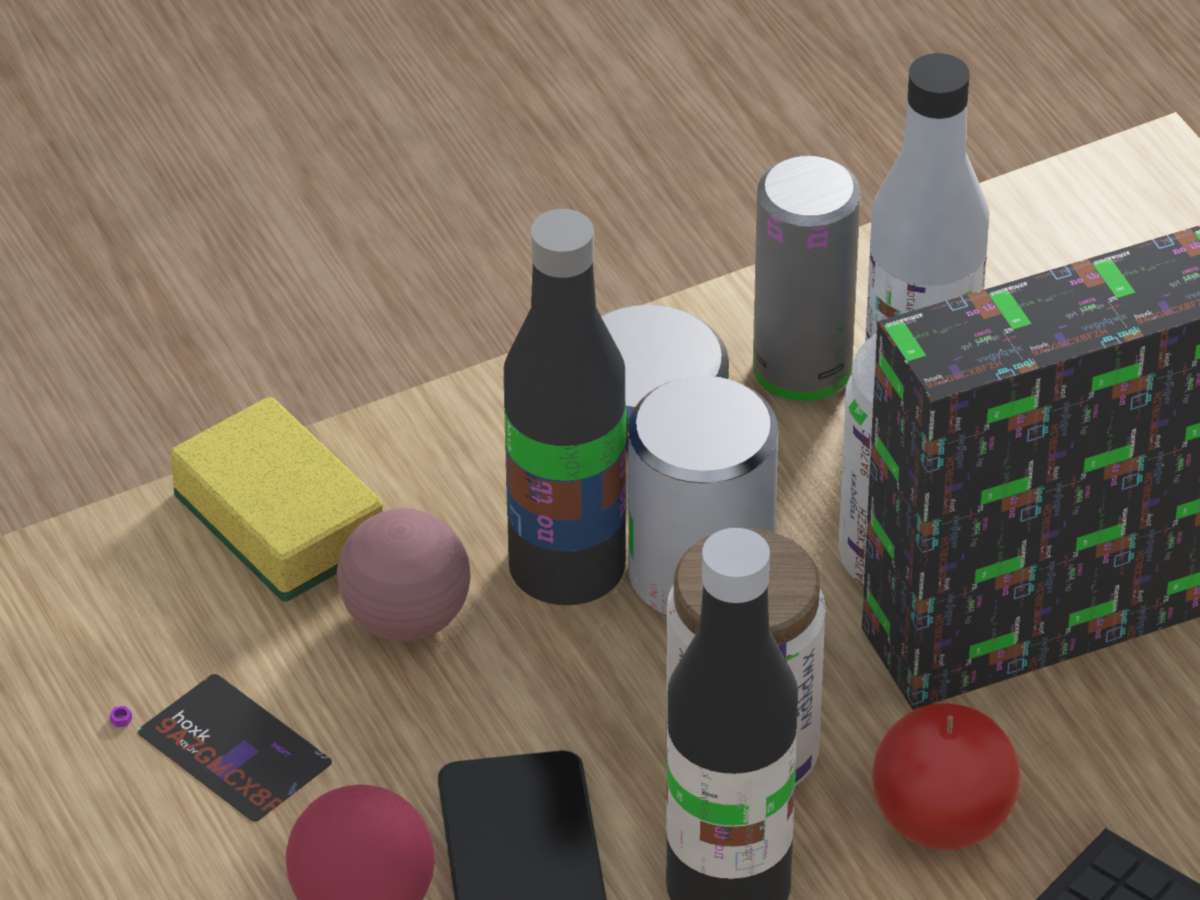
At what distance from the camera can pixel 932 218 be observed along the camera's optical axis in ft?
7.723

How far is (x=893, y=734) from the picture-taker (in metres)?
2.246

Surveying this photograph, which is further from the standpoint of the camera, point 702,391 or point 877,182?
point 877,182

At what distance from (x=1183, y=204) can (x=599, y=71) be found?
1459 millimetres

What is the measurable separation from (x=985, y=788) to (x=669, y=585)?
21.6cm

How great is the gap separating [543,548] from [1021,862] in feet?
0.953

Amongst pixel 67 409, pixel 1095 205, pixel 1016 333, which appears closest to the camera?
pixel 1016 333

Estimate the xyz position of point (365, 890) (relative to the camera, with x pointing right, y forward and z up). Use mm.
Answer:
(-109, 2187, -205)

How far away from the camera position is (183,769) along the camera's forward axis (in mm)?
2306

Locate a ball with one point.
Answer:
(403, 574)

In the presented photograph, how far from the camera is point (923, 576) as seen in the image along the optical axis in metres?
2.261

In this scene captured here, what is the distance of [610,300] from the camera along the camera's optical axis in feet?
12.475

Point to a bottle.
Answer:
(731,738)

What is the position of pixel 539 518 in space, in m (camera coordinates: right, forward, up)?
(-0.030, 2.340, -0.034)

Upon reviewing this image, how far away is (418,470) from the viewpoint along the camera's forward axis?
2.449 m

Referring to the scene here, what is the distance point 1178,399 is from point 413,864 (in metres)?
0.427

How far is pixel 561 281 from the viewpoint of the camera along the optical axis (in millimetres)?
2242

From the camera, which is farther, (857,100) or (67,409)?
(857,100)

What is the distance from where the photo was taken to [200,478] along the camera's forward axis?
2.399m
